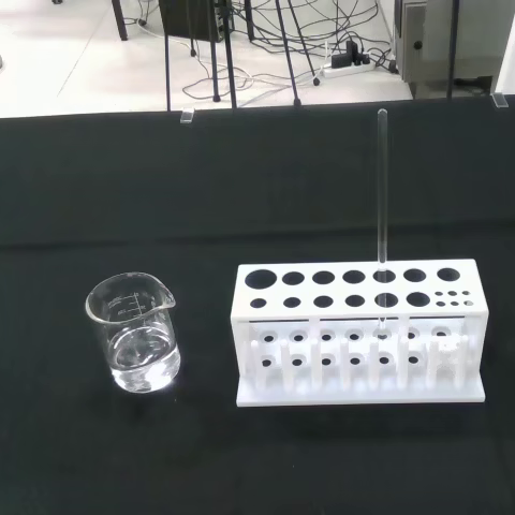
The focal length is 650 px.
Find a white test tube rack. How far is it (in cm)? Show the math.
Location: (359, 330)
Edges: (234, 335), (484, 330)
Apparent span = √((484 − 234)² + (335 − 330)²) = 250 px
Physical span ≈ 22.6 cm
Distance from the camera = focal length × physical span ÷ apparent span = 650 × 22.6 ÷ 250 = 58.8 cm
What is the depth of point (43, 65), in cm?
297.5
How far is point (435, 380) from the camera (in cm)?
61.8
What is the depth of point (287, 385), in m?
0.616
